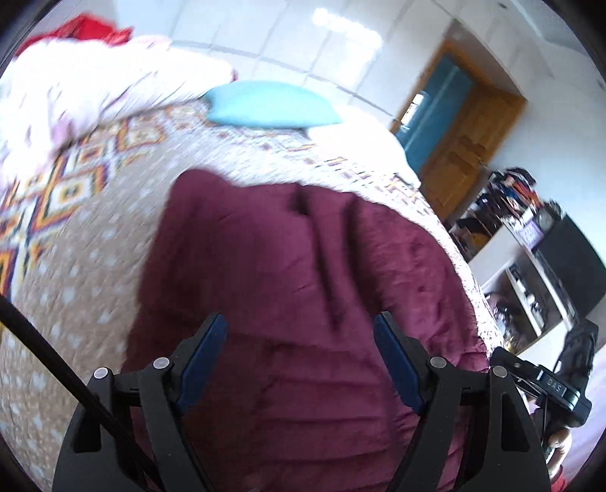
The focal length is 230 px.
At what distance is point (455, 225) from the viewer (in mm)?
2126

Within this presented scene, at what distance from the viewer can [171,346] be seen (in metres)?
0.150

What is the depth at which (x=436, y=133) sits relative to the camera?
8.688 ft

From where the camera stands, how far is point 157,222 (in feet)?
0.839

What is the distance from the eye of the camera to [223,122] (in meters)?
0.577

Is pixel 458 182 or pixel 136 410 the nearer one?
pixel 136 410

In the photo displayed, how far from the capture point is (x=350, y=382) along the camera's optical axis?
7.92 inches

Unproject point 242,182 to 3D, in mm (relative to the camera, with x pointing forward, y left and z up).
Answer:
(401, 107, 128)

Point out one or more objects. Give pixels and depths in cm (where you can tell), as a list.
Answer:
- turquoise pillow (268, 103): 59.8 cm
- wooden door (466, 147): 215.0 cm
- maroon quilted puffer jacket (288, 272): 22.2 cm
- pink-white duvet (87, 87)

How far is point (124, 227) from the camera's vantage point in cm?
22.5

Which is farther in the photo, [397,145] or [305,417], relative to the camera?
[397,145]

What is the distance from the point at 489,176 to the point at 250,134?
2.397 m

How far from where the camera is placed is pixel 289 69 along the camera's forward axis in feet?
4.850

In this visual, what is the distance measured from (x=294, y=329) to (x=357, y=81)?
2099 mm

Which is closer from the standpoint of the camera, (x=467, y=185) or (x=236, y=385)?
(x=236, y=385)

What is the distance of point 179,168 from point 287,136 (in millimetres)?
472

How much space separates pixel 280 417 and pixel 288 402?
0.016 meters

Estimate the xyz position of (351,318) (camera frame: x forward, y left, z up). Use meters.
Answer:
(0.218, -0.049, -0.064)
